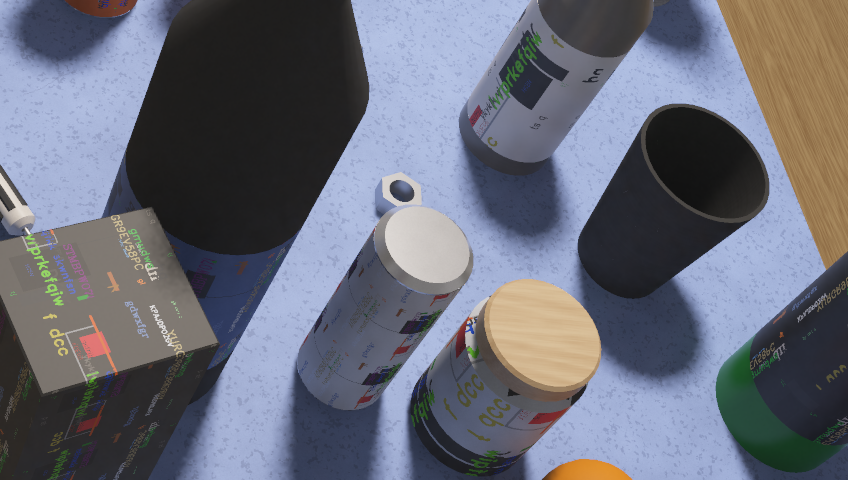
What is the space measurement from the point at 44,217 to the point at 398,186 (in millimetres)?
220

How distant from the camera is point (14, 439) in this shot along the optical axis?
0.552 meters

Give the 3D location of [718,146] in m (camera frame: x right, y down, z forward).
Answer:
(0.185, -0.059, 0.882)

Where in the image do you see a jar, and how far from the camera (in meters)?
(505,377), 0.714 meters

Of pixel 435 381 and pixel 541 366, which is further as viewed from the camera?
pixel 435 381

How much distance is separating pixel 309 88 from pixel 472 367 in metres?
0.225

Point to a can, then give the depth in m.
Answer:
(384,306), 0.698 m

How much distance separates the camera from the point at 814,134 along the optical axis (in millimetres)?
2456

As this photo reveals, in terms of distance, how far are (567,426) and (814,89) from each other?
6.040 ft

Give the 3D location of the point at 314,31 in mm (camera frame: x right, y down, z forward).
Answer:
(-42, -80, 542)

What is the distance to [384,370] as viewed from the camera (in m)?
0.745

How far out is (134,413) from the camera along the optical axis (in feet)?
1.872

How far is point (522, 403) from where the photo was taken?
0.722m

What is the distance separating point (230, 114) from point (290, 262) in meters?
0.278

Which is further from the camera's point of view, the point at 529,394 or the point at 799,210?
the point at 799,210

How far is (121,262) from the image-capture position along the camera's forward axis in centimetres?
55.5

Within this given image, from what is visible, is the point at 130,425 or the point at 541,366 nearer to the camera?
the point at 130,425

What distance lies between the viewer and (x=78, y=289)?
1.776ft

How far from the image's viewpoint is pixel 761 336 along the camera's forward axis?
0.864m
